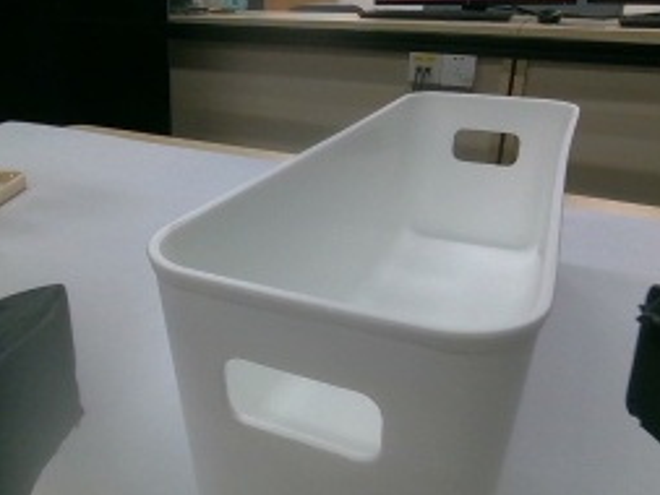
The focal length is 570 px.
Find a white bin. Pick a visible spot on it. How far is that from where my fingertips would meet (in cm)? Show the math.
Where the fingertips would meet: at (343, 307), depth ≈ 11.2 cm
White bin: at (356, 280), depth ≈ 31.1 cm
Ahead = object depth - fingertip depth = 31.1 - 11.2 = 19.9 cm
Right of the fingertips ≈ 2.3 cm
Down from the fingertips ≈ -0.1 cm
Total distance = √(ahead² + right² + down²) = √(19.9² + 2.3² + (-0.1)²) = 20.0 cm
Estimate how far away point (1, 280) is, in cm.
33.6
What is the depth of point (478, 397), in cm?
11.6
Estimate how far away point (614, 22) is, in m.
1.398
